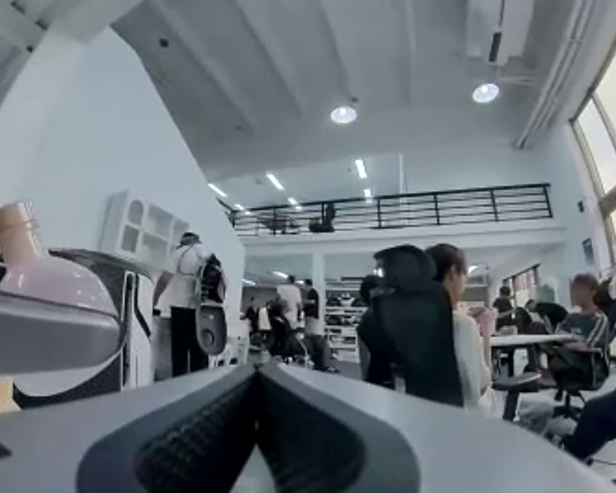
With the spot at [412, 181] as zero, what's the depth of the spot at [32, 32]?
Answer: -5.54m
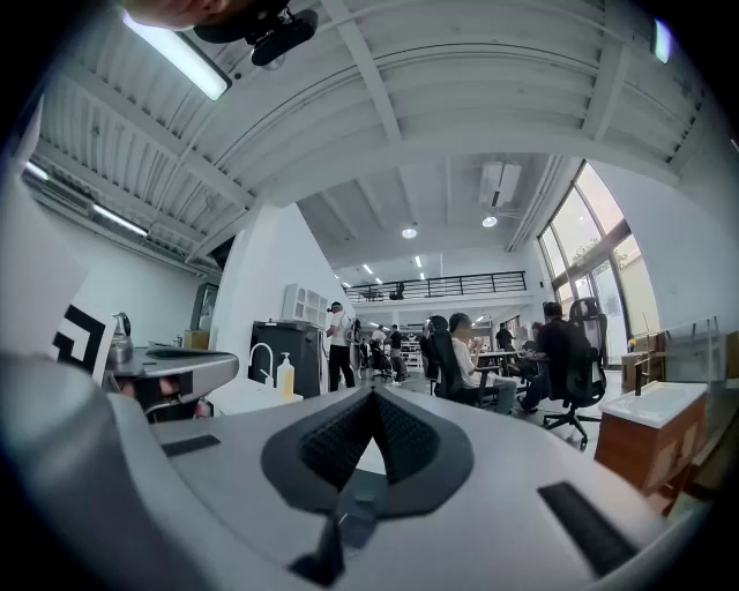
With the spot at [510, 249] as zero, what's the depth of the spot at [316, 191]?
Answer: -4.47m
